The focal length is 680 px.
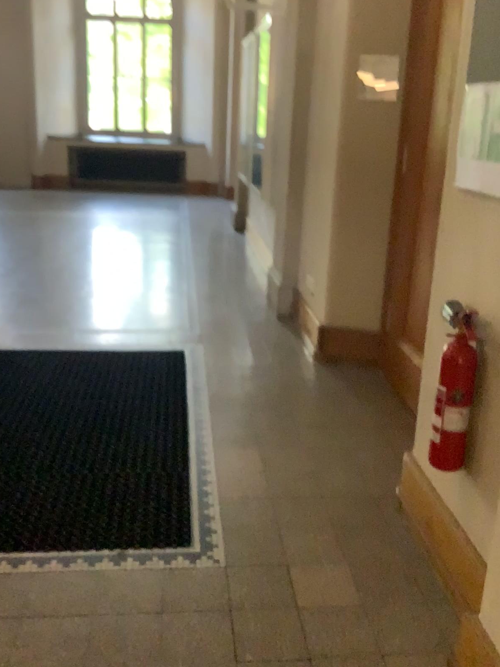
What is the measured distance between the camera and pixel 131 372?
3769 millimetres

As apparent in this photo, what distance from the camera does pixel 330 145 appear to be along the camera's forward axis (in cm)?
385

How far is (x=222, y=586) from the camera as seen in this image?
2.13 m

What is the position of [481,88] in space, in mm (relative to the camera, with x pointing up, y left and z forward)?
(709, -671, 1928)

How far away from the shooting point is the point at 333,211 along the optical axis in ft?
12.6

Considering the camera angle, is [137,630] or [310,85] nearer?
[137,630]

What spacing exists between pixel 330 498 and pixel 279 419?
696 millimetres

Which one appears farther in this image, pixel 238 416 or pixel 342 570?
pixel 238 416

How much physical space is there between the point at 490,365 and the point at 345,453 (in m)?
1.18

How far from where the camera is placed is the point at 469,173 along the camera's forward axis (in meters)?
2.04

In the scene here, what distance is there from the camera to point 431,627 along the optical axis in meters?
2.00

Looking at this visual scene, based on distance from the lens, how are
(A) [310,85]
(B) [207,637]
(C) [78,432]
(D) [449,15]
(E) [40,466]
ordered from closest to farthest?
(B) [207,637], (D) [449,15], (E) [40,466], (C) [78,432], (A) [310,85]

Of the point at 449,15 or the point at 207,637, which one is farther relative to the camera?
the point at 449,15

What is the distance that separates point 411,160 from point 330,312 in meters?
1.00

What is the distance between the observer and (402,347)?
3.62m

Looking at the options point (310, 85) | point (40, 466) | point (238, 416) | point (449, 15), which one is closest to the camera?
point (449, 15)

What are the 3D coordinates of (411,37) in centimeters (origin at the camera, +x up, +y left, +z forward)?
(156, -85, 349)

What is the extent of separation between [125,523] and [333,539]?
73 centimetres

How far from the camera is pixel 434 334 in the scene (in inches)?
85.0

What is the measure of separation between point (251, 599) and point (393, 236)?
230 centimetres

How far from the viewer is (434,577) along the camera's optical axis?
2215mm

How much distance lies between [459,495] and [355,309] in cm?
202

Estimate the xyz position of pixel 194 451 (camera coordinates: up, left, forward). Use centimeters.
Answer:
(-50, 24, 294)
